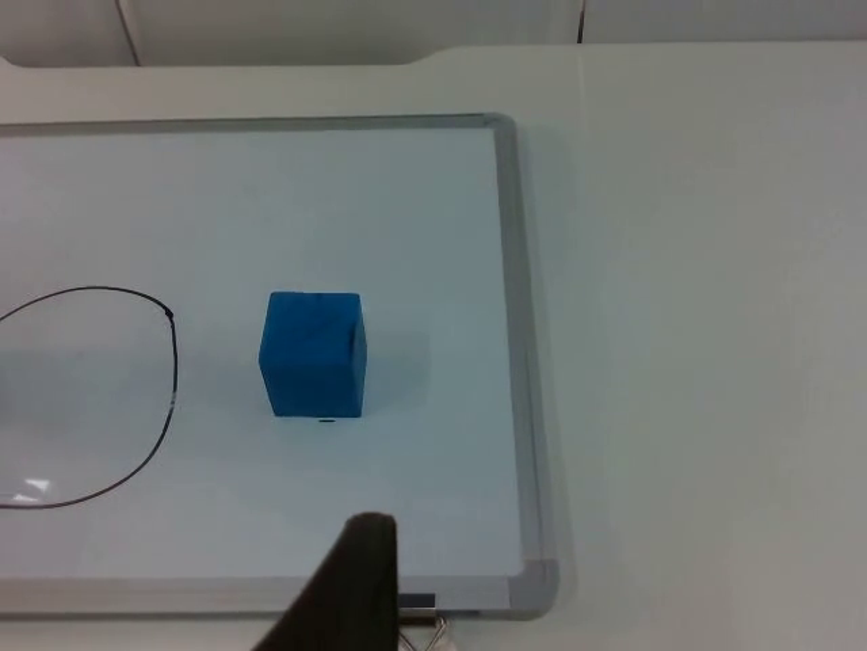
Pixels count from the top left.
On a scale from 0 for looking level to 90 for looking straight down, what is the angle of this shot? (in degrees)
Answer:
48°
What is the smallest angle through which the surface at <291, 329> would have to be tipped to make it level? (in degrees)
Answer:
2°
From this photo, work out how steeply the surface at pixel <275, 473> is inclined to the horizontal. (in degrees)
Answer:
0°
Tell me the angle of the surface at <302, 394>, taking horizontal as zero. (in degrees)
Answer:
88°
